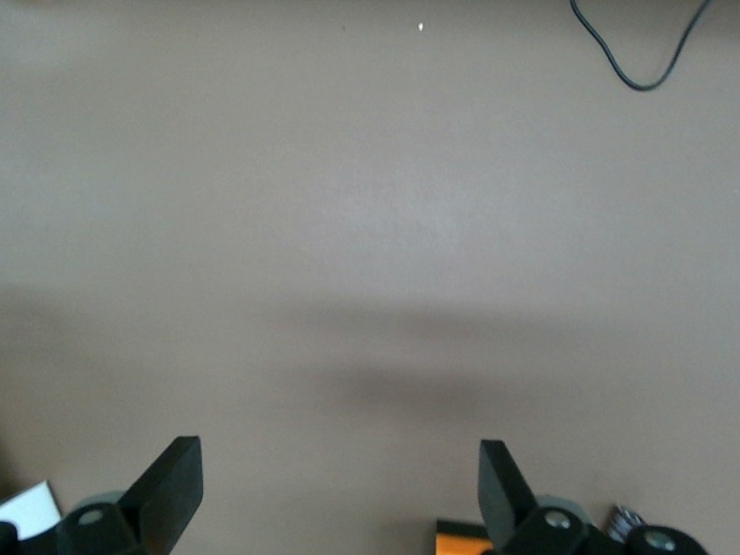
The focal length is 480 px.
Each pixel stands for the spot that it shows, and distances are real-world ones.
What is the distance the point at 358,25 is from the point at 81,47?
12.36 inches

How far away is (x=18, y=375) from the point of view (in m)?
0.561

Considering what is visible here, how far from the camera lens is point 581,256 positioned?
0.475 m

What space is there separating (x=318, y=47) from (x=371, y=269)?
241 millimetres

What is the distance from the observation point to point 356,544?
1.707 ft

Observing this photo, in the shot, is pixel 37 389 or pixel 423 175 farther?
pixel 37 389

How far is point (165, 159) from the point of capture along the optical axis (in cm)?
52.4

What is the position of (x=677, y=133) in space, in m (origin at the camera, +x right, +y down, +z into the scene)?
(0.302, -0.142, 0.458)

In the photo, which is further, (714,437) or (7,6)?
(7,6)

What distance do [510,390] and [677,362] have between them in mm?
167

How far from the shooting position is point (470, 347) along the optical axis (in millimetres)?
494

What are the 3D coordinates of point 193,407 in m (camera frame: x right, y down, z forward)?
(-0.199, 0.147, 0.535)

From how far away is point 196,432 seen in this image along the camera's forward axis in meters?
0.537

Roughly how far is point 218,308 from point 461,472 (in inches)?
12.54

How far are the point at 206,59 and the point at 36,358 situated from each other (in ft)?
1.309

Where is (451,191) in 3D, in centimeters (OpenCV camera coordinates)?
(8.5, -8.9, 48.8)

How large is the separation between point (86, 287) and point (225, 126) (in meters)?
0.246

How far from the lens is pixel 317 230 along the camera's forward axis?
507 mm

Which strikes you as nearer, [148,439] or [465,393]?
[465,393]

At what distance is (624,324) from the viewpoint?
47.3 cm

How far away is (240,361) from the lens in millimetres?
525
